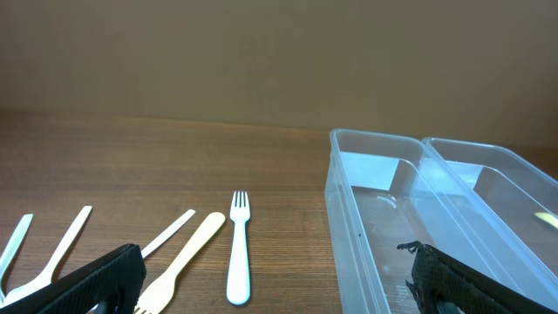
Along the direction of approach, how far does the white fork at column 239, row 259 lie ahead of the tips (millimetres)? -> The white fork at column 239, row 259: 151 millimetres.
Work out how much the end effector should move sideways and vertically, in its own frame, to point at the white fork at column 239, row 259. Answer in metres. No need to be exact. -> It's 0.04 metres to the left and 0.16 metres down.
